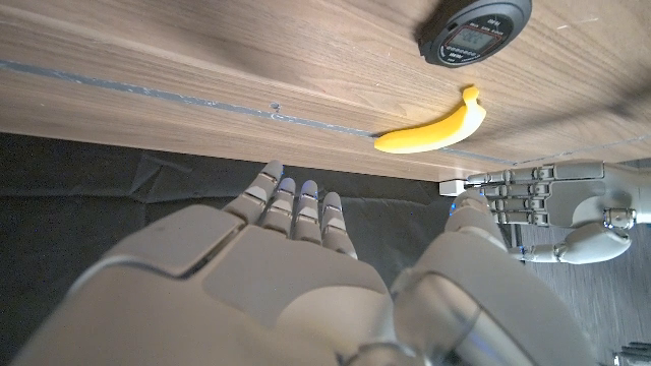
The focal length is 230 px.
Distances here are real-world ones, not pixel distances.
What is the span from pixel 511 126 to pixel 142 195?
67.9 centimetres

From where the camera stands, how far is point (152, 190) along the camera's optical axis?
46.1 cm

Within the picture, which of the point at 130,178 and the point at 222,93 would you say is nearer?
the point at 222,93

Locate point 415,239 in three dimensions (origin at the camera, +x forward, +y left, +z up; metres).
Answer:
(0.732, -0.279, -0.145)

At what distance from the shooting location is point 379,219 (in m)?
0.68

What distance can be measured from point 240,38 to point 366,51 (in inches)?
4.18

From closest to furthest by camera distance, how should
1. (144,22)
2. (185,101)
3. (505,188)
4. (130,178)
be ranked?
(144,22) < (185,101) < (505,188) < (130,178)

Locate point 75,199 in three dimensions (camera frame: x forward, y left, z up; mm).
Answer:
(411, 461, -15)

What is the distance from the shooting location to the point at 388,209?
2.296 feet

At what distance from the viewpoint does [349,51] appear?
0.20 m

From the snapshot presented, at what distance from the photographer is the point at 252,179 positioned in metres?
0.54

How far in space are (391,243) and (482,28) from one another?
593mm

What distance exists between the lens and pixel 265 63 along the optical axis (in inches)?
8.41

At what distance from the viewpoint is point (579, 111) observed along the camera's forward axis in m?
0.31

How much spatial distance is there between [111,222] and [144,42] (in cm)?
39.2

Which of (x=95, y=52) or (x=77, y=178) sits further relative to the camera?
(x=77, y=178)

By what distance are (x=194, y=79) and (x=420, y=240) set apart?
71.7 centimetres

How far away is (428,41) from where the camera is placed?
166 millimetres

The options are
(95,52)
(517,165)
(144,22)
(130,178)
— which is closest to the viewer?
(144,22)

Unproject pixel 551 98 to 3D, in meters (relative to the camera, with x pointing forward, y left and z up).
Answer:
(0.278, -0.273, 0.106)

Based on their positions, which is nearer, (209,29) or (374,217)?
(209,29)

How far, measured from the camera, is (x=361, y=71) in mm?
226

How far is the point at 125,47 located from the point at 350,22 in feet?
0.63
